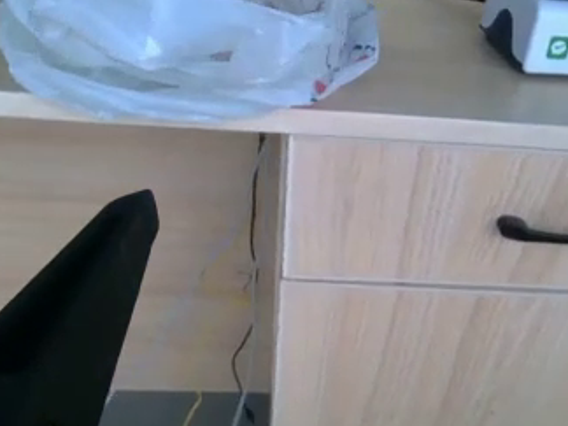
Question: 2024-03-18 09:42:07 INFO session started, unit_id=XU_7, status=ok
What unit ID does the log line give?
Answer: The unit ID is XU_7.

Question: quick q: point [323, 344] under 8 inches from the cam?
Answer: No.

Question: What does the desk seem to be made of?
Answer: It seems to be made of wood or a wood-look board.

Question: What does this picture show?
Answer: It shows a light wood-coloured desk with a plastic bag and part of a white object on top, drawers on the right, cables hanging below, and a black shape at the left edge that is probably part of the gripper.

